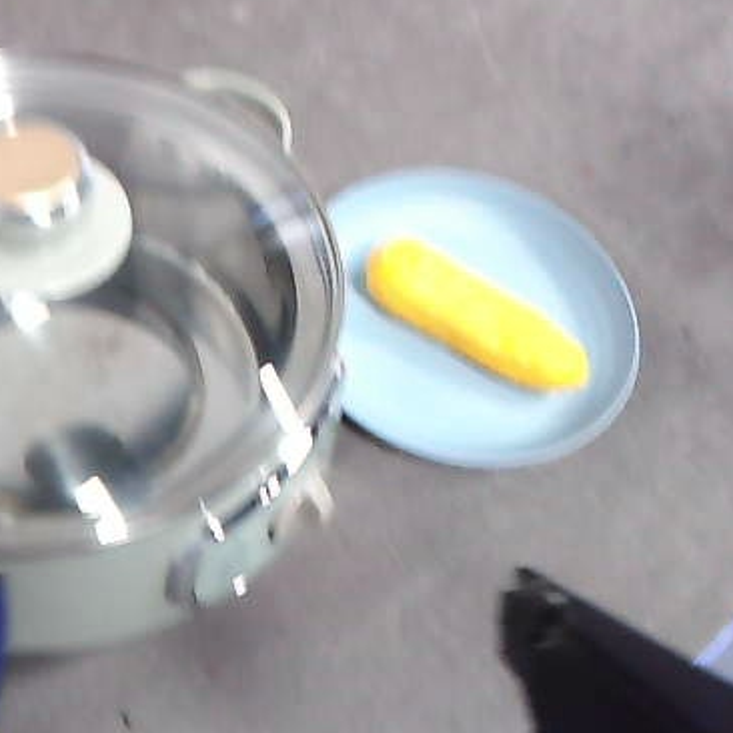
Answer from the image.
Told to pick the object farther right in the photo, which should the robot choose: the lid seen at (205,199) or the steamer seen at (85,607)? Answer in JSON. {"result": "the lid"}
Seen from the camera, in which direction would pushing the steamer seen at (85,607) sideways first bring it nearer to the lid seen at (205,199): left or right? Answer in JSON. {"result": "right"}
